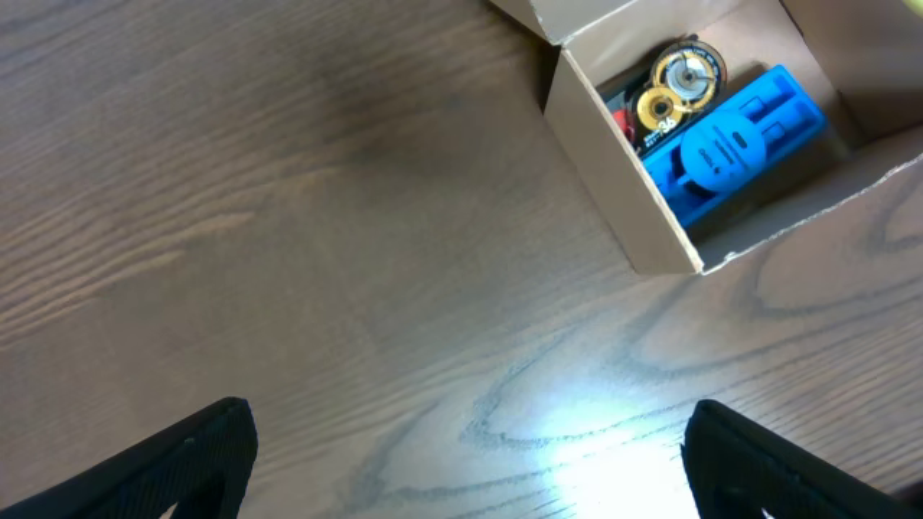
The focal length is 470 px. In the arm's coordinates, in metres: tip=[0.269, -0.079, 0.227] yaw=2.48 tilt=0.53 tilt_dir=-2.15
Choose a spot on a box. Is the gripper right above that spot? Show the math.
Box: at (847, 42)
Where the gripper would land: (479, 333)
Gap right in the image: about 0.235 m
Gap up in the image: about 0.190 m
Image right, in the arm's axes = (cos(yaw), sin(yaw)) = (cos(2.48), sin(2.48)) = (-0.789, 0.614)
Image up, in the arm's axes = (-sin(yaw), cos(yaw)) = (-0.614, -0.789)
Move = gap right * image right + gap up * image up = 0.235 * (-0.789, 0.614) + 0.190 * (-0.614, -0.789) = (-0.302, -0.006) m
Target = tip + move = (0.269, -0.079) + (-0.302, -0.006) = (-0.033, -0.085) m
Length of the move = sqrt((-0.302)^2 + (-0.006)^2) = 0.302 m
Lined up (within 0.02 m)? 0.302 >= 0.02, so no
